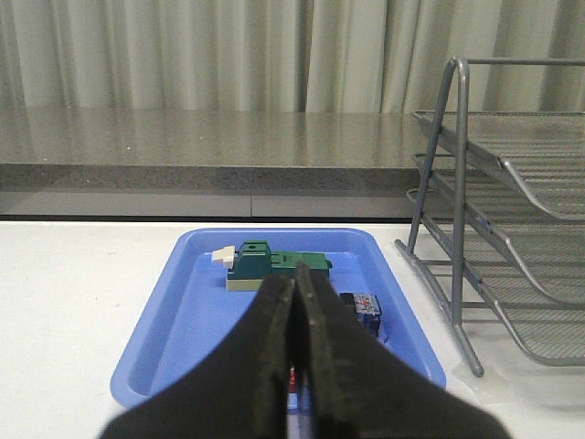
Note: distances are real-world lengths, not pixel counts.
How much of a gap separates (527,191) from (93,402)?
382mm

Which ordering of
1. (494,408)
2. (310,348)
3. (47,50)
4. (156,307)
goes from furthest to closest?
(47,50)
(156,307)
(494,408)
(310,348)

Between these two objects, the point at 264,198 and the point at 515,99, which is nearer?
the point at 264,198

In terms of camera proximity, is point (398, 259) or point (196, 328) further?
point (398, 259)

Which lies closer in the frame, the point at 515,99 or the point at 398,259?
the point at 398,259

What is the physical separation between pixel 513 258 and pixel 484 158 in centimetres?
9.2

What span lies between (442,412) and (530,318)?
471 mm

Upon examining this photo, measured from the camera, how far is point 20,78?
123.2 cm

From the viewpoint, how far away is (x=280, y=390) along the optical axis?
8.0cm

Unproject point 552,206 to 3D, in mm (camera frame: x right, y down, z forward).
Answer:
(203, 5, 354)

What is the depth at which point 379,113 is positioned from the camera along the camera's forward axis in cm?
129.8

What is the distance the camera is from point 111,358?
1.359 ft

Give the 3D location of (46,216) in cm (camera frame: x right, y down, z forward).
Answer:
(-39.7, 2.7, 72.5)

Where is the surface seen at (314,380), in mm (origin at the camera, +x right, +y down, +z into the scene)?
(4, 29, 74)

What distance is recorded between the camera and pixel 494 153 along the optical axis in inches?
15.02

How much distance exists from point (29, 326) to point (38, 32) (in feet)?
3.331

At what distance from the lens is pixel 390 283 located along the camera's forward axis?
1.622ft

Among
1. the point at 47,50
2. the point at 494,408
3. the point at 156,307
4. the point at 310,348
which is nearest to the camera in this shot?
the point at 310,348

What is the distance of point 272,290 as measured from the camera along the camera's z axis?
0.110m

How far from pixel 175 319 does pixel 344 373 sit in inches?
16.76

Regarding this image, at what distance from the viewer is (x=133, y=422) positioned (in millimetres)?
60

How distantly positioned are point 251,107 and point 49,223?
711 mm

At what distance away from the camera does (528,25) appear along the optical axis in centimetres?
123.1
